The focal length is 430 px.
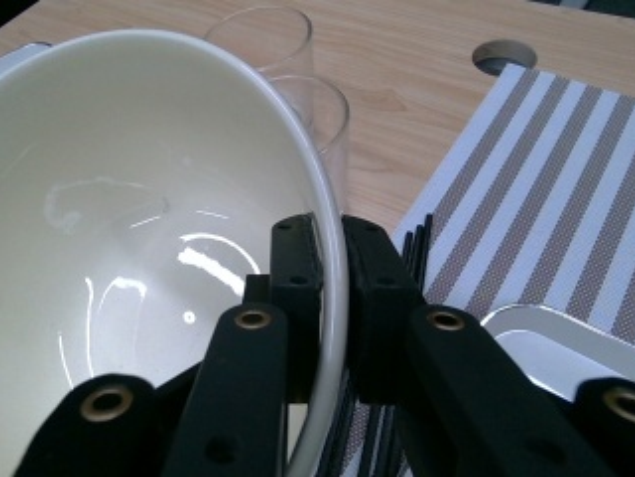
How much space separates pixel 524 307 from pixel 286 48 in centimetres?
23.4

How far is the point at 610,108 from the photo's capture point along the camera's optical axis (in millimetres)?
323

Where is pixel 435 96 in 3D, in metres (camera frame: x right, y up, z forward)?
(0.094, 0.113, 0.351)

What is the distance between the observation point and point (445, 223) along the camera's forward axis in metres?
0.285

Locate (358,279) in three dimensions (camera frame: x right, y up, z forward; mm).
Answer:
(7, -8, 81)

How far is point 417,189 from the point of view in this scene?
0.993ft

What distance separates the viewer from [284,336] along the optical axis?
0.067 meters

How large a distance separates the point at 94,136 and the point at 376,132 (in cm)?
22.2

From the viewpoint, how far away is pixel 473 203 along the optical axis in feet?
0.954

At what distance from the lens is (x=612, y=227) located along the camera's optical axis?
0.272 meters

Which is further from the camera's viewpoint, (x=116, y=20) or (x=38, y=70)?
(x=116, y=20)

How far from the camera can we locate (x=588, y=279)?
10.05 inches

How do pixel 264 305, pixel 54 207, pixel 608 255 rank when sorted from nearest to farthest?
pixel 264 305 < pixel 54 207 < pixel 608 255

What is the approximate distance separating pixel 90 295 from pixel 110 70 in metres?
0.093

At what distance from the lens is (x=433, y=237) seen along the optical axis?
280 mm

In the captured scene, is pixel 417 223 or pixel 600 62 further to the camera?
pixel 600 62

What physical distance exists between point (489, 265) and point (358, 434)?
125mm
